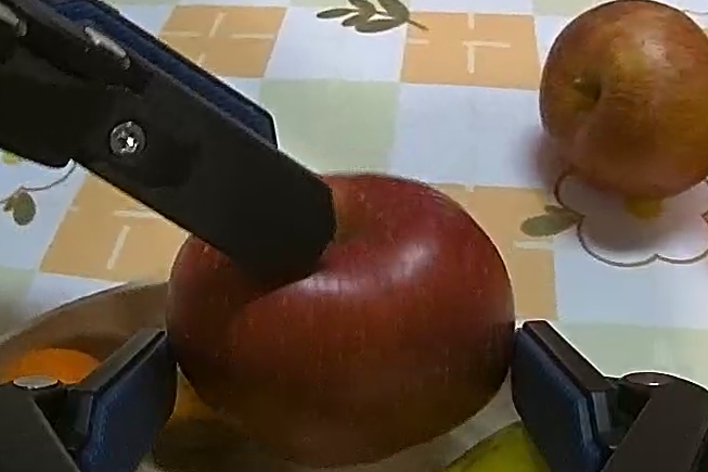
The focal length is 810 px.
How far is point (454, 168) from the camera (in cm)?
27.8
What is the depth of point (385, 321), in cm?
12.5
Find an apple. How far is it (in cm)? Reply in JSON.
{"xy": [359, 360], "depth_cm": 12.4}
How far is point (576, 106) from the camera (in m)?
0.24
